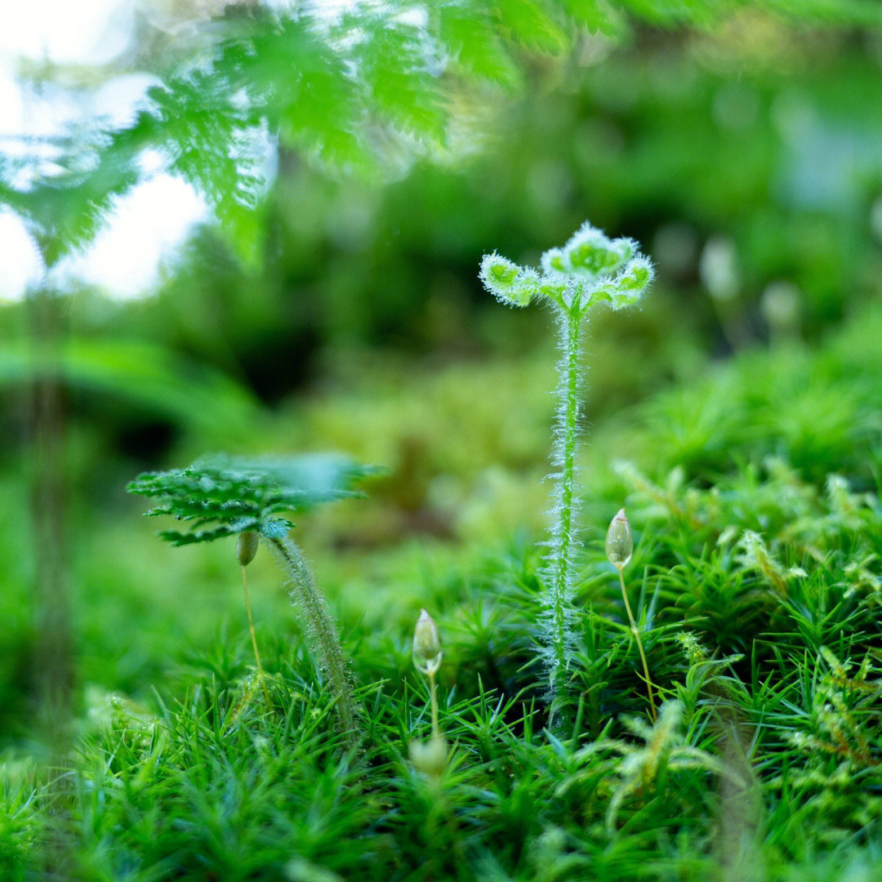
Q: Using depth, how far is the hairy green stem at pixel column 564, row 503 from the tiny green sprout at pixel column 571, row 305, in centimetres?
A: about 1.8 cm
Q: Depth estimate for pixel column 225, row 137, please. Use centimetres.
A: about 8.9 cm
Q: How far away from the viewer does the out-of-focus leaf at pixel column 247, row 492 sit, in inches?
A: about 3.4 in
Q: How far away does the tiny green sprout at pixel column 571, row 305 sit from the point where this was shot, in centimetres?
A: about 9.5 cm
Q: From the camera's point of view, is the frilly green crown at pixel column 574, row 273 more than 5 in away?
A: no
